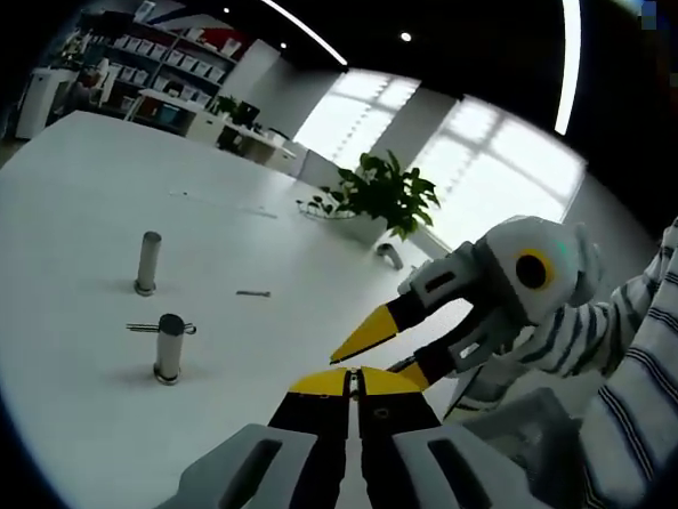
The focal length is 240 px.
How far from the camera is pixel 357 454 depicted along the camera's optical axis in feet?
0.574

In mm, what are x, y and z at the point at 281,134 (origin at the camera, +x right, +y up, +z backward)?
(-974, 2011, -3587)

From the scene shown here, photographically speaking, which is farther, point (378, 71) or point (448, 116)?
point (378, 71)

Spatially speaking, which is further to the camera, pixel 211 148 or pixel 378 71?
pixel 378 71

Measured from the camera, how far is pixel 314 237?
0.648 meters

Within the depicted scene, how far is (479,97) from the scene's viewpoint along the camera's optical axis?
208.5cm

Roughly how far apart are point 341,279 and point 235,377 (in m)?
0.356

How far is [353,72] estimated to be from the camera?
348.1cm

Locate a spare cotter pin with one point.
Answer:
[255,291]

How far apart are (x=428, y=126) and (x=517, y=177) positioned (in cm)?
122.9

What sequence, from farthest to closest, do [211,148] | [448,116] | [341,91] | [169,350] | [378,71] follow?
[341,91]
[378,71]
[448,116]
[211,148]
[169,350]

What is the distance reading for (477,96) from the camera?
2.100 meters

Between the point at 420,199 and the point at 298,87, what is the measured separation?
16.297 ft

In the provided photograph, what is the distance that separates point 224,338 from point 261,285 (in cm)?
12.5

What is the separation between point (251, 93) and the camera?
4176mm

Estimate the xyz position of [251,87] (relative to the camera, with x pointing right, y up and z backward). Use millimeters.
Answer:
(-1938, 3656, -4077)

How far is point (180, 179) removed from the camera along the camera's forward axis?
454 millimetres

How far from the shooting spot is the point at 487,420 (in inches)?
8.58
